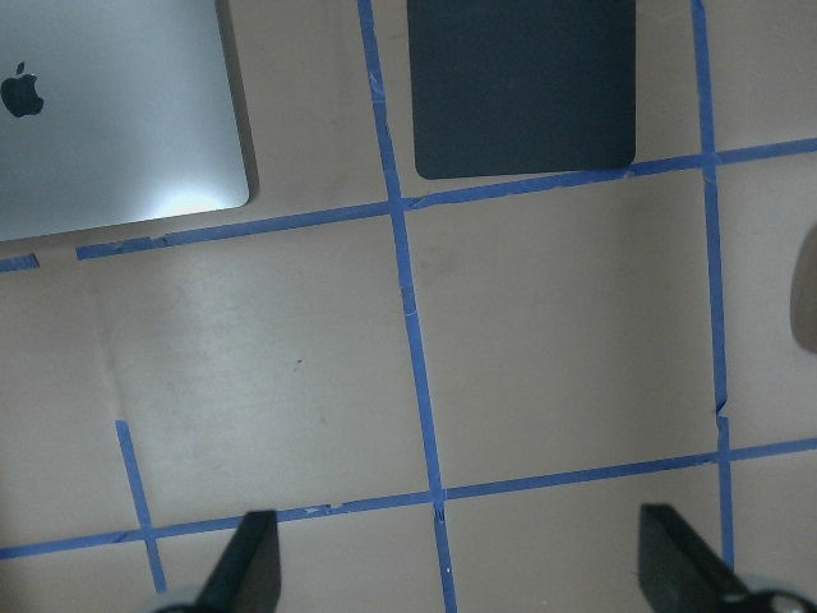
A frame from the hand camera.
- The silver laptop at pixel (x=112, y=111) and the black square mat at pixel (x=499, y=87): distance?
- 0.286 metres
